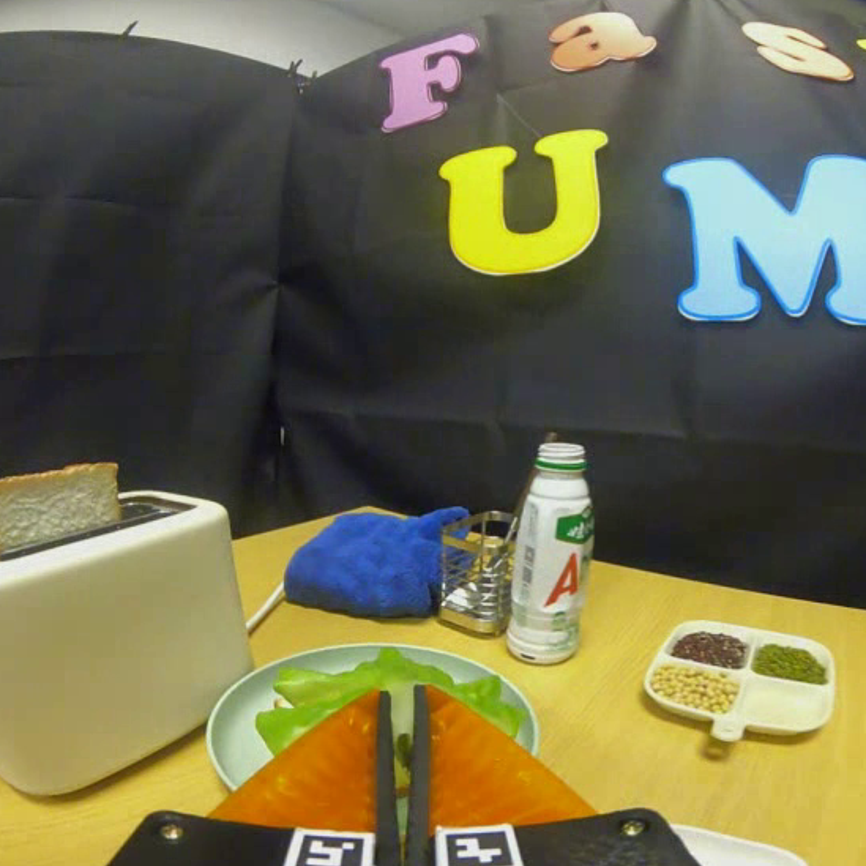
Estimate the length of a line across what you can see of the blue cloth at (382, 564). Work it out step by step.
Real span ≈ 16.0 cm
Edge pixels: (287, 569), (441, 562)
Apparent span = √((441 - 287)² + (569 - 562)²) = 154 px
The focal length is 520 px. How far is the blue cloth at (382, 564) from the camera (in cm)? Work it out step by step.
Depth = focal length × real span / apparent span = 520 × 16.0 / 154 = 54.0 cm
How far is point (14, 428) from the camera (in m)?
0.73
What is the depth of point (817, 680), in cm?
28.9
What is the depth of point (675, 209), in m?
0.54
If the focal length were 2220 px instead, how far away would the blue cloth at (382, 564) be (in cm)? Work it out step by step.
Depth = focal length × real span / apparent span = 2220 × 16.0 / 154 = 230.6 cm
